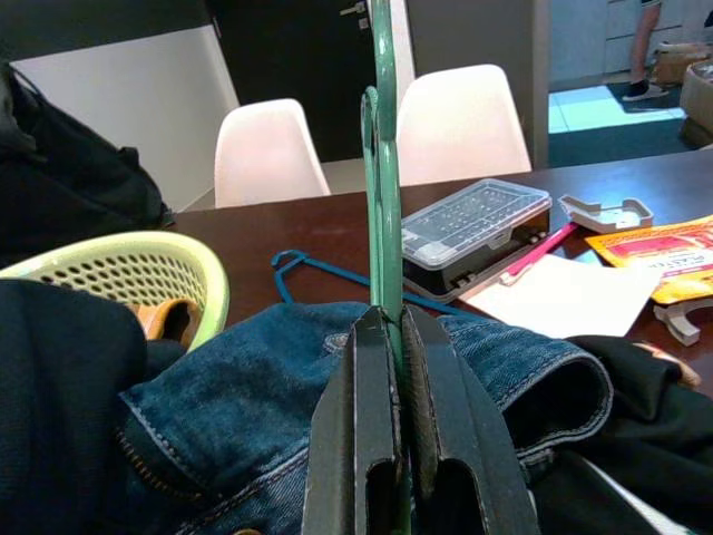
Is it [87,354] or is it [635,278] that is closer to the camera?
[87,354]

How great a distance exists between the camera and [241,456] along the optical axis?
136mm

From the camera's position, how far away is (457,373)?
0.080 meters

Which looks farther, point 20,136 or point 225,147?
point 225,147

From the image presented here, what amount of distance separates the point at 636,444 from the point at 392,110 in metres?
0.167

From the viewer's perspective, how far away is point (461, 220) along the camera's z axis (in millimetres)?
495

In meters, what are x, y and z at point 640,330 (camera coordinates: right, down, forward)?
(0.229, 0.056, 0.357)

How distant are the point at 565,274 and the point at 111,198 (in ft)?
2.070

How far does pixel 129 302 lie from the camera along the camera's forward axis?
16.31 inches

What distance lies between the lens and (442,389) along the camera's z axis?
76 mm

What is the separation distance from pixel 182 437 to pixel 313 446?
7.9 cm

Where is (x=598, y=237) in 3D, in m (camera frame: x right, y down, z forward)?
(0.256, -0.023, 0.468)

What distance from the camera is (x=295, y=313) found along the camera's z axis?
6.85 inches

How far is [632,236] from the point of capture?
0.455 metres

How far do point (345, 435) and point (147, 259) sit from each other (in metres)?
0.385

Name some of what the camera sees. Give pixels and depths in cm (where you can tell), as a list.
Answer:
- blue denim garment (276, 385): 14.7 cm
- green hangers (383, 201)
- blue hanger (301, 268)

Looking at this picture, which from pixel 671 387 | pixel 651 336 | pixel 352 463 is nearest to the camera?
pixel 352 463

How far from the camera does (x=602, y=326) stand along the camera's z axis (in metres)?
0.357
